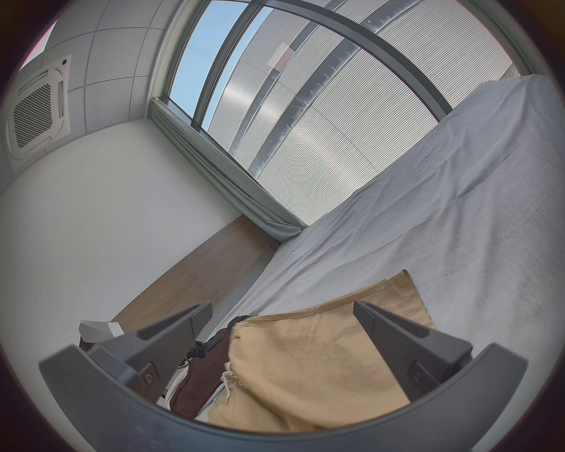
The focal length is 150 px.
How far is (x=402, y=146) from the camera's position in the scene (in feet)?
2.428

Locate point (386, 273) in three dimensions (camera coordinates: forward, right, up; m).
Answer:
(0.250, 0.200, -0.090)

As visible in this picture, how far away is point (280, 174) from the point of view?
1.220 meters

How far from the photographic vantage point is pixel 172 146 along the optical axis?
1393 millimetres

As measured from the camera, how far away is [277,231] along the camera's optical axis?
128.6 centimetres

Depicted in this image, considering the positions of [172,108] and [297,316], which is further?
[172,108]

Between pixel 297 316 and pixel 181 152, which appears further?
pixel 181 152

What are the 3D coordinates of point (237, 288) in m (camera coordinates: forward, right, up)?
(1.040, -0.319, -0.449)

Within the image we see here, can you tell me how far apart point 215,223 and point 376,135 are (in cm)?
137.9

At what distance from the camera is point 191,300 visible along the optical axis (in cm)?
82.6

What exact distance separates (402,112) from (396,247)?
3.191 ft

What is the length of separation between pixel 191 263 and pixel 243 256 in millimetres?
404

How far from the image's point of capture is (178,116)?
1.242 meters

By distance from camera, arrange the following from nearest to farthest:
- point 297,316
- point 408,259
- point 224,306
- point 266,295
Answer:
point 408,259 < point 297,316 < point 266,295 < point 224,306

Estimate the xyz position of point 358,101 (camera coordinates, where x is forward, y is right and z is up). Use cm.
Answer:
(73.6, 49.0, 79.3)

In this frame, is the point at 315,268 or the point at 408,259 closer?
the point at 408,259

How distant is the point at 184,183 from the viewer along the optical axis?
1260 millimetres

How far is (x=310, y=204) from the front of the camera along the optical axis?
121.8 centimetres

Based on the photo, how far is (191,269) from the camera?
94.0 centimetres

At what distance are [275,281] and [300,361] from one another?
0.526 meters

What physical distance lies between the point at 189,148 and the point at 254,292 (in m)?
1.460

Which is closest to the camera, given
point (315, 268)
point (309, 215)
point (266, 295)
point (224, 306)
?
point (315, 268)

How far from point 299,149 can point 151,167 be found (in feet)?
4.535
